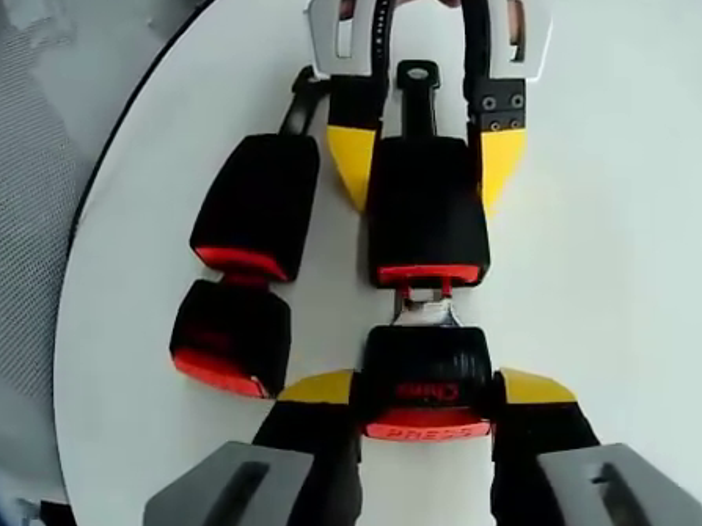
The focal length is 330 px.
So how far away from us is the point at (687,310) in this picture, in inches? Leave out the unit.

5.0

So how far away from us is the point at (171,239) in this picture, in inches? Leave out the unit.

7.3

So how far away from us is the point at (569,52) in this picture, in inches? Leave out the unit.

8.2

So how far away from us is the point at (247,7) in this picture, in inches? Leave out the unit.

11.3

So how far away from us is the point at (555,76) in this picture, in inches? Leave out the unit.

7.8

